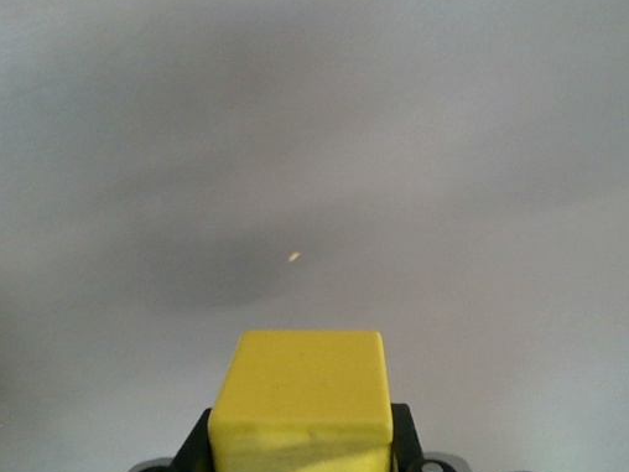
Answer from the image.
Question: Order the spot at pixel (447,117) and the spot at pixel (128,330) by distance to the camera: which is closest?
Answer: The spot at pixel (447,117).

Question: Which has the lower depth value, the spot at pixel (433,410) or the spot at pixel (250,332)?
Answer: The spot at pixel (250,332).

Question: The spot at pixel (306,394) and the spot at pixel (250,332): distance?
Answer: 4.4 cm.

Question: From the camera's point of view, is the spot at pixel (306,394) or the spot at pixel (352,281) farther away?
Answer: The spot at pixel (352,281).

